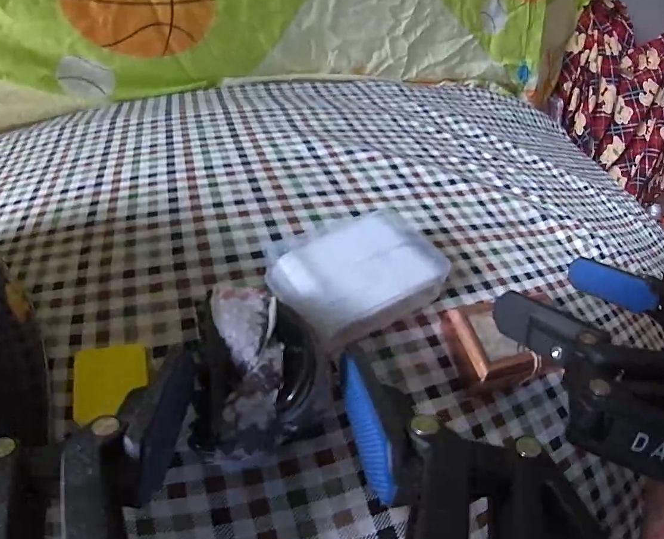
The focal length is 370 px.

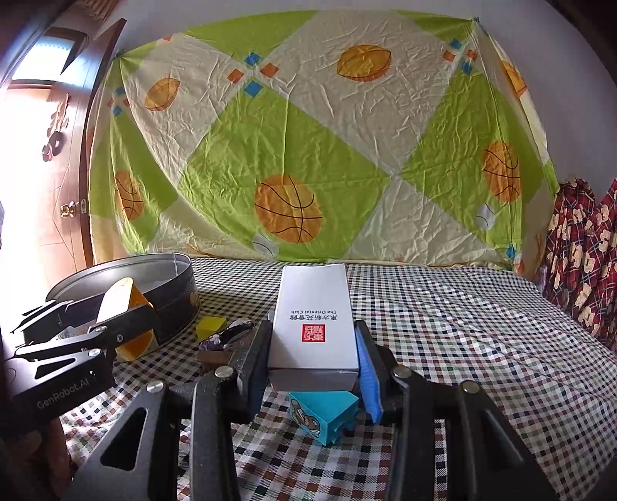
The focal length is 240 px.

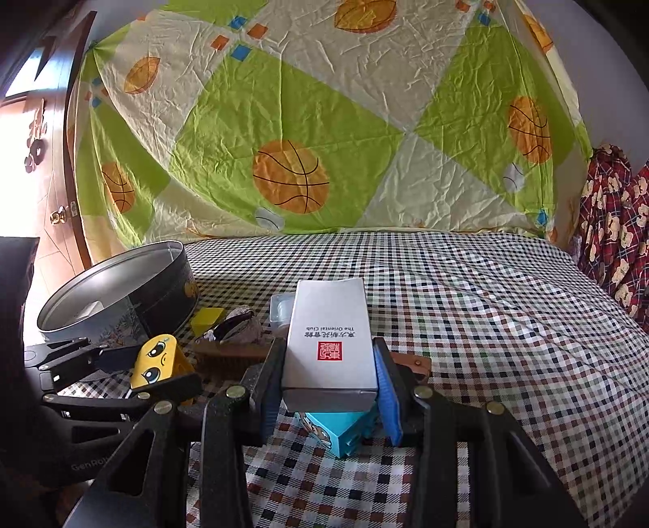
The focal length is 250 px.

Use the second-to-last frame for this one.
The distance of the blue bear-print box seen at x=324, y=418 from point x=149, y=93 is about 856 millimeters.
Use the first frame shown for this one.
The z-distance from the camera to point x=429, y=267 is 172 millimeters.
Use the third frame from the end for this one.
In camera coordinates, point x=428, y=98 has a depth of 418 millimeters.
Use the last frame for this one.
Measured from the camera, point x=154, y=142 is 430 millimeters away.
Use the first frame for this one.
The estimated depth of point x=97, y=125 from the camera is 273 millimeters.
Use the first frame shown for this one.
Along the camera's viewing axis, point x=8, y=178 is 208 millimeters out.
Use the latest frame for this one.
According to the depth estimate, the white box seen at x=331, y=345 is 111 millimeters from the camera.
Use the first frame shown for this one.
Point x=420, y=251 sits 178 millimeters from the camera.
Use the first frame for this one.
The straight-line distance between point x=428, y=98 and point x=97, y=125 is 384 millimeters.
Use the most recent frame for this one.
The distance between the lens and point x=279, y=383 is 93 millimeters.
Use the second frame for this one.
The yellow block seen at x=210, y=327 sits 238 millimeters from the camera.
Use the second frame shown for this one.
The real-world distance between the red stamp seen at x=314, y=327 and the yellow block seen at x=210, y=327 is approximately 173 millimeters.
